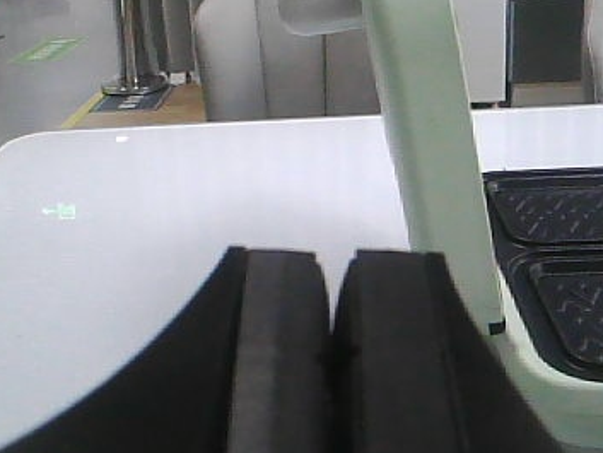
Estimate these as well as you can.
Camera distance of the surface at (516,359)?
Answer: 0.388 meters or so.
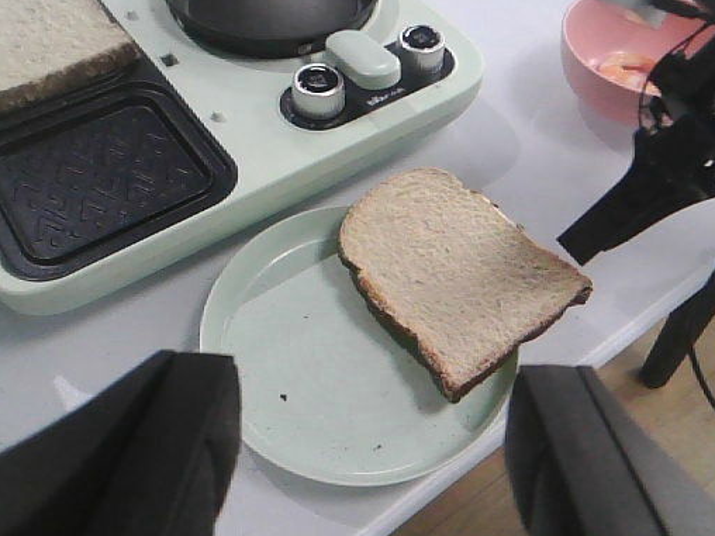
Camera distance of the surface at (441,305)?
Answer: 0.402 meters or so.
